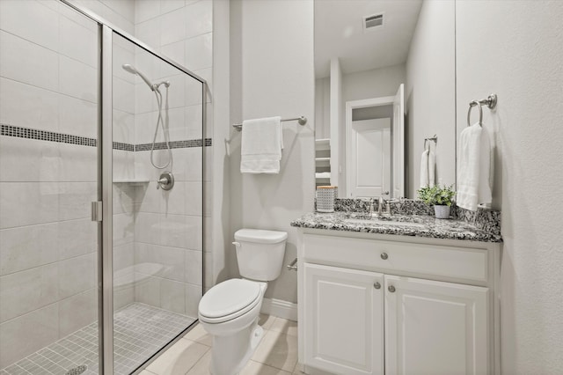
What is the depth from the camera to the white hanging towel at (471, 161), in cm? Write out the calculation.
Edges: (473, 124), (473, 211)
True size parallel to the image plane ≈ 34.8 cm
Size in pixels = 211 - 124 = 87 px
Focal length ≈ 240 px
Distance = focal length × true size / size in pixels = 240 × 34.8 / 87 = 96.0 cm
